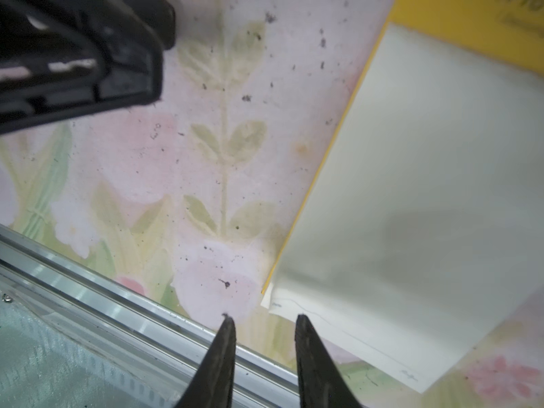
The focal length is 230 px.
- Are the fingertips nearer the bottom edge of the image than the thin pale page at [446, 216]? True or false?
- true
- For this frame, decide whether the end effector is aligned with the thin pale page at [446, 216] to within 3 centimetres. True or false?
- false
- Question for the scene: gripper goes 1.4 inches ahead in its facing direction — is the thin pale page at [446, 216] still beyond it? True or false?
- false
